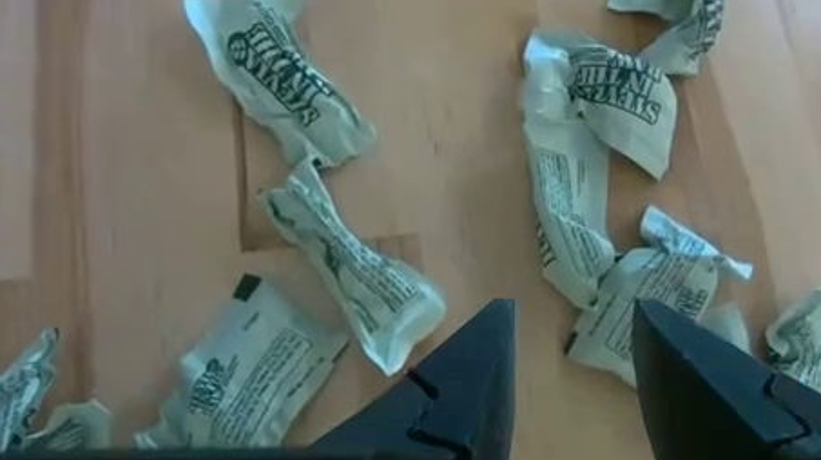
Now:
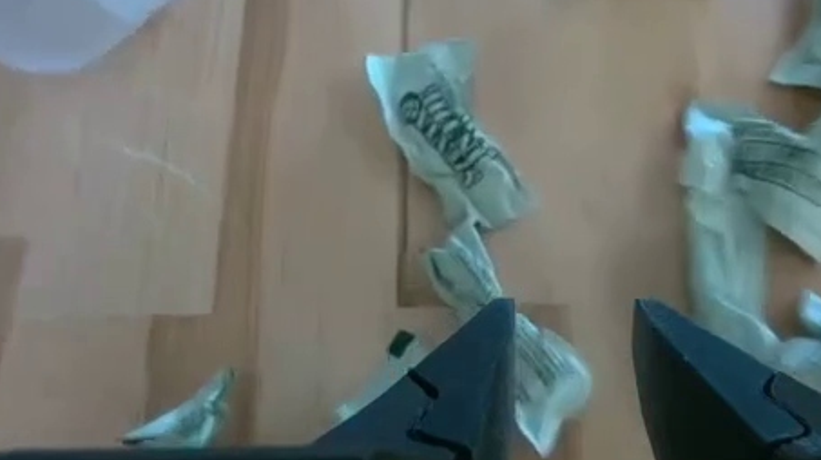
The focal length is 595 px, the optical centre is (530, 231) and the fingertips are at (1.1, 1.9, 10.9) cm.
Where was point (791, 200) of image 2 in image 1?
[627, 120]
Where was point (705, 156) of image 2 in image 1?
[543, 82]
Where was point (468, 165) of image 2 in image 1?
[304, 104]
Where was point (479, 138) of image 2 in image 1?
[312, 76]
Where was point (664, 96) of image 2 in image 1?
[504, 28]
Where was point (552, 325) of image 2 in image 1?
[398, 255]
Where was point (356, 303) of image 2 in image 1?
[195, 251]
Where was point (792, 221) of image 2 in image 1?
[630, 141]
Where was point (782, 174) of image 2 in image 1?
[617, 96]
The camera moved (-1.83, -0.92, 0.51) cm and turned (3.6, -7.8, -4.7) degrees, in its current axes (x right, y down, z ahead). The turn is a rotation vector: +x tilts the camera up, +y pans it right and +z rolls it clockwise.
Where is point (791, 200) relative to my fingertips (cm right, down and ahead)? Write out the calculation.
In image 1: (627, 120)
Lens distortion: small
With the camera's turn undone = (627, 120) rotated by (-3.6, 7.8, 4.7) degrees = (719, 167)
Disparity in x = 719 - 791 = -72 px
Pixels from centre = 719 - 530 = 189 px
Depth = (focal length · move right - pixels from centre · move ahead) / disparity = (595 · (-1.83) - 189 · 0.51) / (-72) = (-1088.85 - 96.39) / (-72) = -1185.24 / (-72) = 16.5 cm
Right of the camera = (x - centre x) · depth / focal length = (791 - 530) · 16.5 / 595 = 7.2 cm
Down from the camera = (y - centre y) · depth / focal length = (200 - 231) · 16.5 / 595 = -0.9 cm
Offset = (right, down, depth) - fingertips = (7.2, -0.9, 16.5) - (1.1, 1.9, 10.9) = (6.1, -2.8, 5.6) cm
Would closing now pinch that exact spot? no
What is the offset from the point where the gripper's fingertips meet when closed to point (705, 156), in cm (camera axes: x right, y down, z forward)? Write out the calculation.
In image 1: (543, 82)
Lens distortion: small
With the camera's turn undone = (543, 82) rotated by (-3.6, 7.8, 4.7) degrees = (635, 124)
Disparity in x = 635 - 705 = -70 px
Pixels from centre = 635 - 530 = 105 px
Depth = (focal length · move right - pixels from centre · move ahead) / disparity = (595 · (-1.83) - 105 · 0.51) / (-70) = (-1088.85 - 53.55) / (-70) = -1142.4 / (-70) = 16.3 cm
Right of the camera = (x - centre x) · depth / focal length = (705 - 530) · 16.3 / 595 = 4.8 cm
Down from the camera = (y - centre y) · depth / focal length = (156 - 231) · 16.3 / 595 = -2.1 cm
Offset = (right, down, depth) - fingertips = (4.8, -2.1, 16.3) - (1.1, 1.9, 10.9) = (3.7, -4.0, 5.4) cm
Would closing now pinch that exact spot? no
